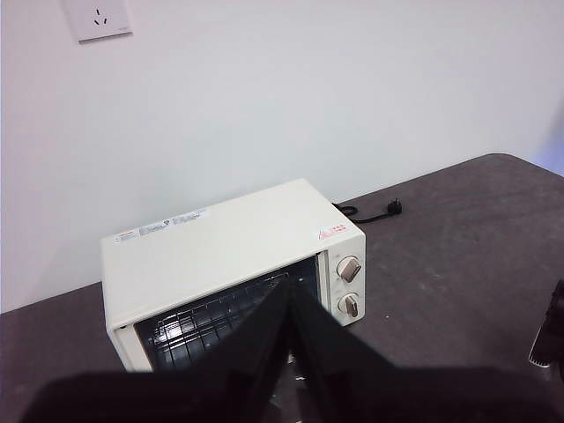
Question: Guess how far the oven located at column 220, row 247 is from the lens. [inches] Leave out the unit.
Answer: 22.7

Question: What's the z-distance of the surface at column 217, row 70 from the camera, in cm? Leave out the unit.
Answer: 75.6

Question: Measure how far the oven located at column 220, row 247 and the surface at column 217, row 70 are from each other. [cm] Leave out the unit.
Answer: 36.7

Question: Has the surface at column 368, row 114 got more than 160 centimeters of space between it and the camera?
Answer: No.

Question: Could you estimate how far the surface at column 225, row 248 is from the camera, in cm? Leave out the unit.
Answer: 57.4

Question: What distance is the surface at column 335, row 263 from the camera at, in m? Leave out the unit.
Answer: 0.577

